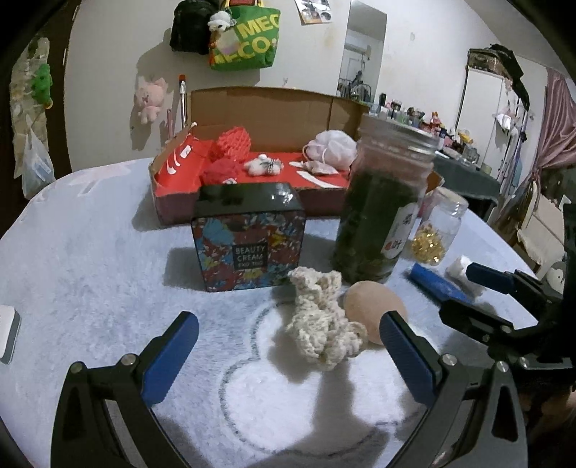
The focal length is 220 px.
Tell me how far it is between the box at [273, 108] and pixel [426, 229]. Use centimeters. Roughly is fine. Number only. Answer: 34
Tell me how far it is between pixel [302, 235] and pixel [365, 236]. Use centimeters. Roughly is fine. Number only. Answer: 5
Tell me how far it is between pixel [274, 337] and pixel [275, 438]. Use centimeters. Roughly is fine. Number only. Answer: 6
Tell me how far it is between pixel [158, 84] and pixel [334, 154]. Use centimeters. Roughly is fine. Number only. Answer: 110
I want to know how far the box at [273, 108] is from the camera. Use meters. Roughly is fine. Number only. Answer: 0.36
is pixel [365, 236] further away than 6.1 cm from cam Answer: Yes.
